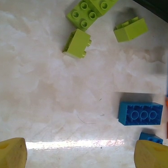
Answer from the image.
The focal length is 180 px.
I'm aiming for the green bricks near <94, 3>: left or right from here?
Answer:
Right.
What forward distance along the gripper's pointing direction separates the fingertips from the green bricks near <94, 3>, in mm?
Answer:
That'd be 164 millimetres.
